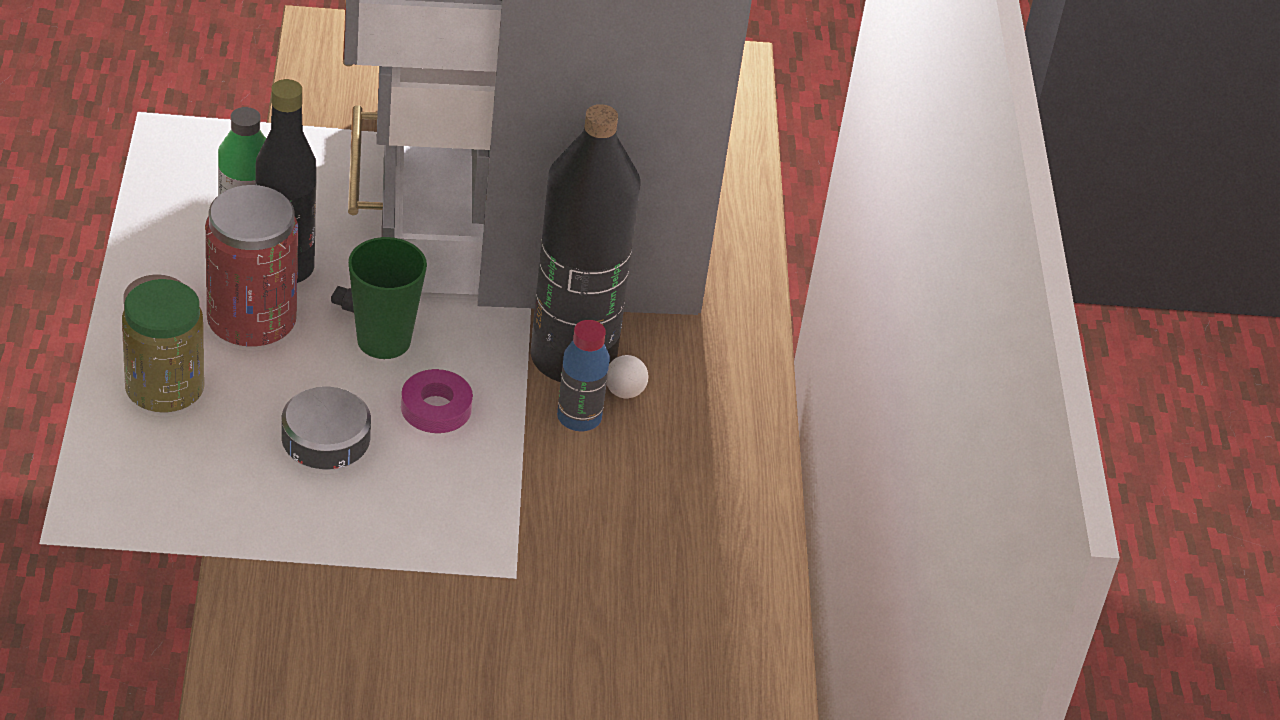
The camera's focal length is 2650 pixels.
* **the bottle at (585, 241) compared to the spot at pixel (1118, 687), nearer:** bottle at (585, 241)
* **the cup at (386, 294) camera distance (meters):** 2.56
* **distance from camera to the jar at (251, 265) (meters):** 2.55
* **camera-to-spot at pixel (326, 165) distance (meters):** 2.84
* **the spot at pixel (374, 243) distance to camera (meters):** 2.61
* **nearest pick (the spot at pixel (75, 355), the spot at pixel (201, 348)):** spot at pixel (201, 348)
